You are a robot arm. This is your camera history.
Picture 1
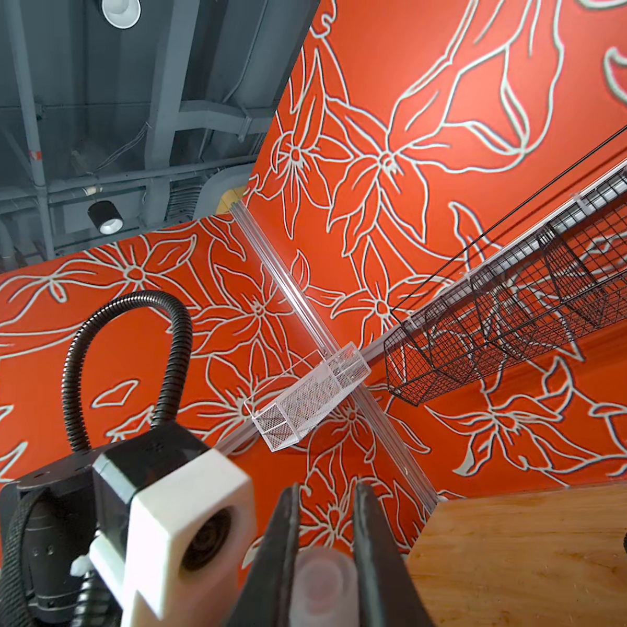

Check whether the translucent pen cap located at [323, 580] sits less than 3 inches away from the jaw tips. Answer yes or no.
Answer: Yes
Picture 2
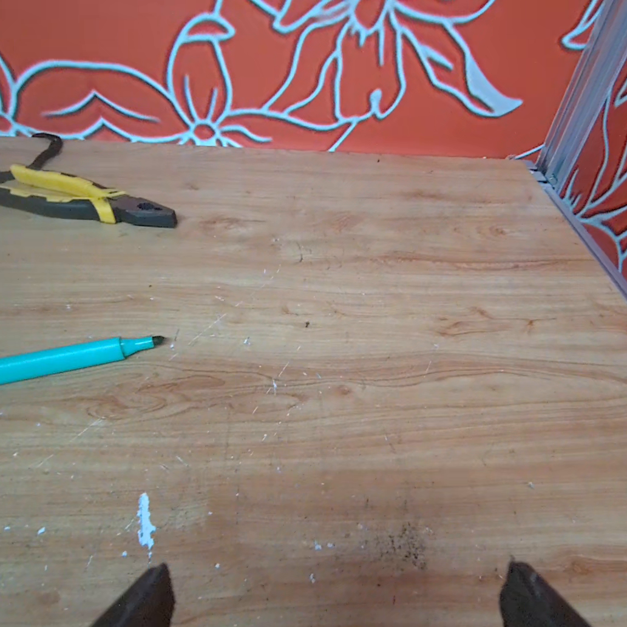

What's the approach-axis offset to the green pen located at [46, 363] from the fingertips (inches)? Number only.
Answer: 6.6
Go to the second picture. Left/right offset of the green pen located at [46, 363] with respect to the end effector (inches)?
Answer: left 7.2
